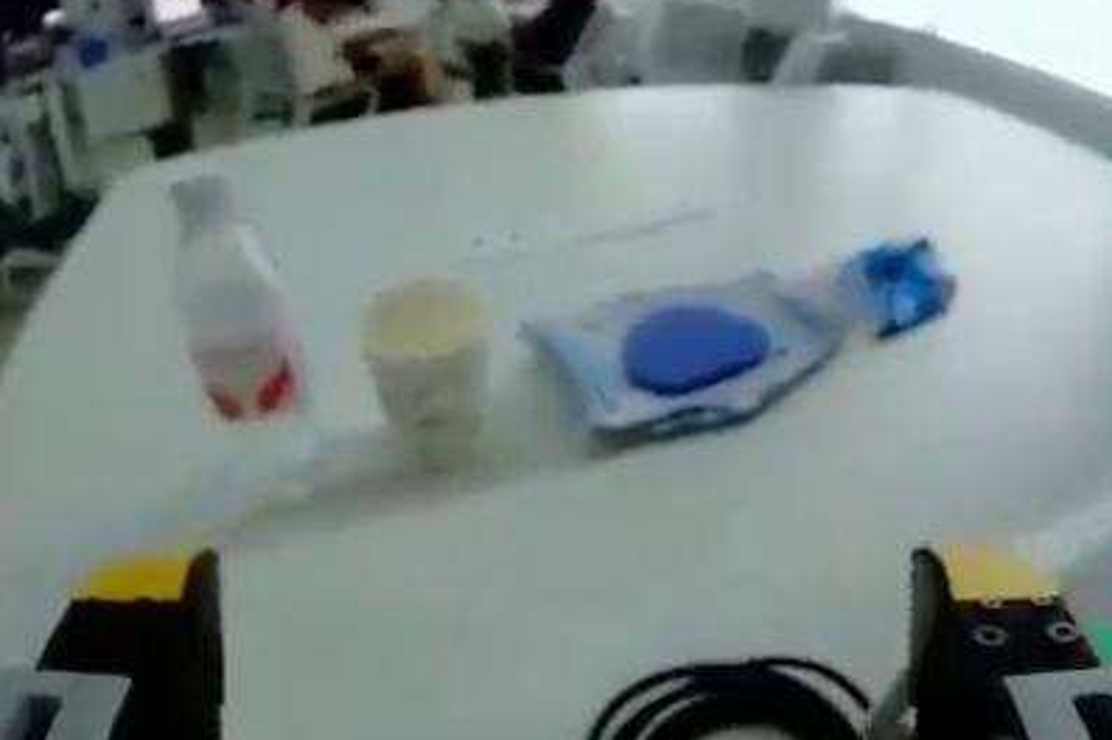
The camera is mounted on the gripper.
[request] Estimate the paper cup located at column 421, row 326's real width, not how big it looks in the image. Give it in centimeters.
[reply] 6 centimeters.
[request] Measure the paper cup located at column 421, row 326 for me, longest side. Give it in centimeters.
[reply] 10 centimeters.
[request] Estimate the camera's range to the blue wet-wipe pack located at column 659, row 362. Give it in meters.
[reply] 0.37 meters.
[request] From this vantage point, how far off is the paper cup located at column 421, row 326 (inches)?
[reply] 12 inches.
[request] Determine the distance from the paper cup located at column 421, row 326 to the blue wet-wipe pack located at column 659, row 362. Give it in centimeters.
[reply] 15 centimeters.
